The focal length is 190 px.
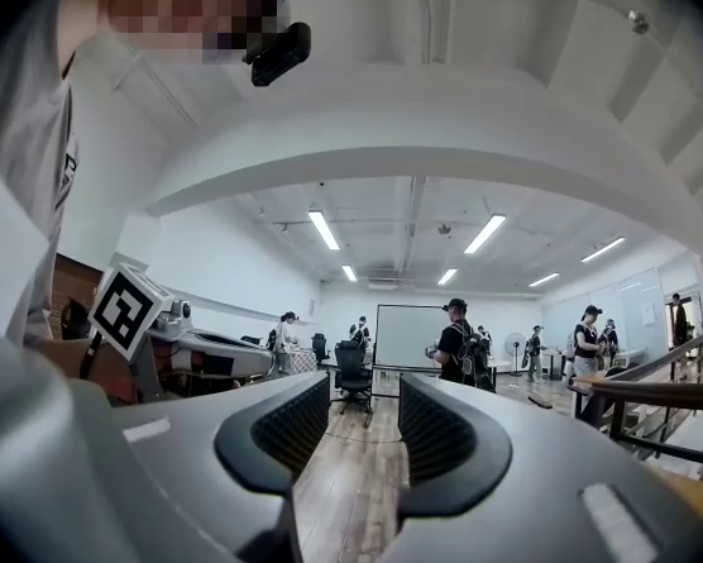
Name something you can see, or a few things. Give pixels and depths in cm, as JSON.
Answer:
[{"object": "whiteboard", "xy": [407, 335], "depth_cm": 265.9}]

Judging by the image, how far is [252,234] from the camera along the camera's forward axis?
355.6 cm

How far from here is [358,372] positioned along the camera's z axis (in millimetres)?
3213

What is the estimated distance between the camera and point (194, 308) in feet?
8.090

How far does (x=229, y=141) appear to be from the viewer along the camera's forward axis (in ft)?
3.831

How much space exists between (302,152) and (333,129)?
0.771 feet

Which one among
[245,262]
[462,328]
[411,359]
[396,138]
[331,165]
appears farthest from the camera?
[245,262]

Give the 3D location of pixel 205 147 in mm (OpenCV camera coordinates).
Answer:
(-1273, -1157, 1237)

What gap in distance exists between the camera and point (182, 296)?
227.3cm

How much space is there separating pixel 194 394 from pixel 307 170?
122.0 centimetres

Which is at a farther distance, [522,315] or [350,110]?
[522,315]

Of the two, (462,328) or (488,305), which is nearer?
(462,328)

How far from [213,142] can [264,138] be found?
0.650 meters

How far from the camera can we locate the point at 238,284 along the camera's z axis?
3.317 metres

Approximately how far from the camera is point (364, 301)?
18.586 feet

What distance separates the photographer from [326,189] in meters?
2.960

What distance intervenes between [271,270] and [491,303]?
639.9 cm

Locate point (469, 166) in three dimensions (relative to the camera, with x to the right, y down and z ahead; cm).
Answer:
(65.9, -65.4, 87.8)
